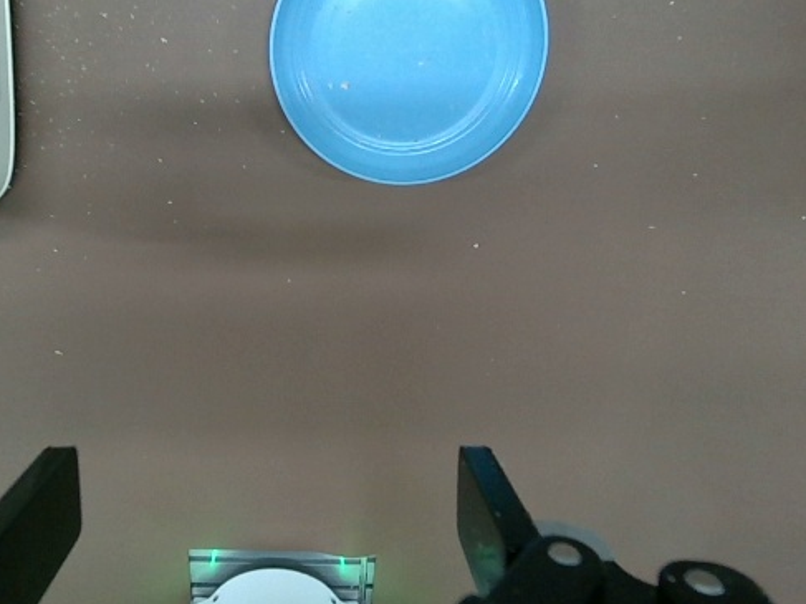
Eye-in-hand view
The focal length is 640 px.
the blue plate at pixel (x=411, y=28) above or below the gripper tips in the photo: above
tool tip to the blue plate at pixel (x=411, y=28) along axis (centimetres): 32.2
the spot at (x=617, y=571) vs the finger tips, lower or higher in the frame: lower
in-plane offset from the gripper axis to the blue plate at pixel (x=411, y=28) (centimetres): right 8.3, up 17.3
